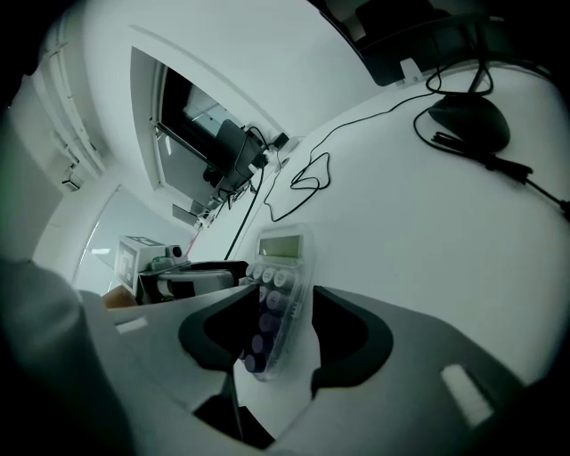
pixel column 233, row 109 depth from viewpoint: 428mm
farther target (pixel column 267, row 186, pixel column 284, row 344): Pixel column 267, row 186
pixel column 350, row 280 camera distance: 101mm
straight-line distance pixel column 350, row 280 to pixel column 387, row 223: 59mm
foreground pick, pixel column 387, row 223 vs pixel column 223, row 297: Pixel column 223, row 297
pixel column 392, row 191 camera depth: 110mm
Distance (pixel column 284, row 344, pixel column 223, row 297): 85mm
